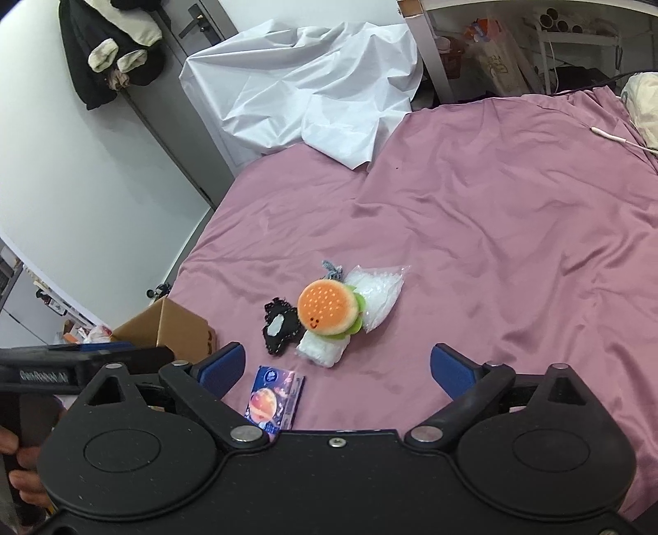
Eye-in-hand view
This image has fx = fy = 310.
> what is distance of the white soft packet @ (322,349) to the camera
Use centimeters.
27 centimeters
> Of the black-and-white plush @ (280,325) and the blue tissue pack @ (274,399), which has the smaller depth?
The blue tissue pack
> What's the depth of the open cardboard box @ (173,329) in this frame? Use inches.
13 inches
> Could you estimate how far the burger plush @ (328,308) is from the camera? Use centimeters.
26 centimeters
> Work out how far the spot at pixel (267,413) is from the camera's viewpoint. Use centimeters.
27 centimeters
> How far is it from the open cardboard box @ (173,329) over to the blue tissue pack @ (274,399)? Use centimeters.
15 centimeters
